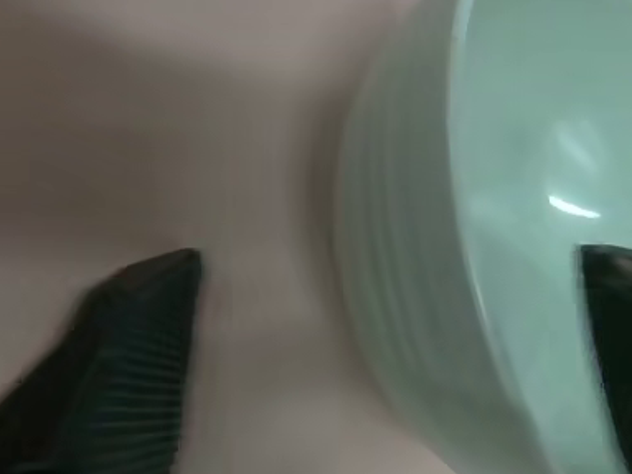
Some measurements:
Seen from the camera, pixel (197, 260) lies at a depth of 9.6 centimetres.
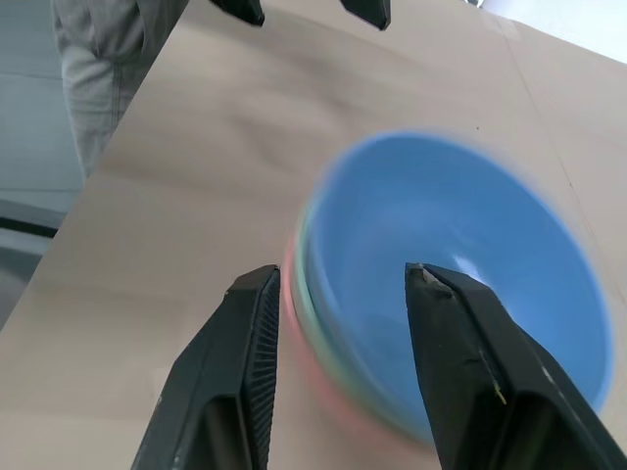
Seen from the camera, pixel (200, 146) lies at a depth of 26.0 centimetres.
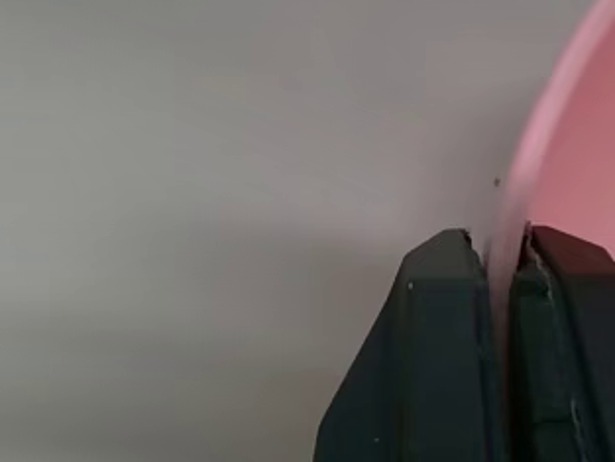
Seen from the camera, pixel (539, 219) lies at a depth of 9.7 centimetres.
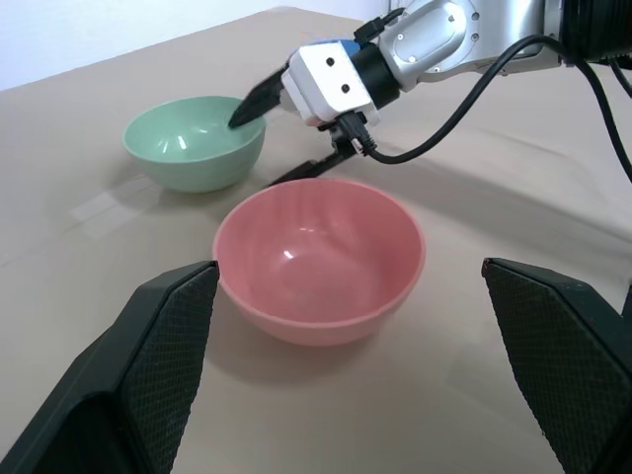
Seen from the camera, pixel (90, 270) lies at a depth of 29.9 centimetres.
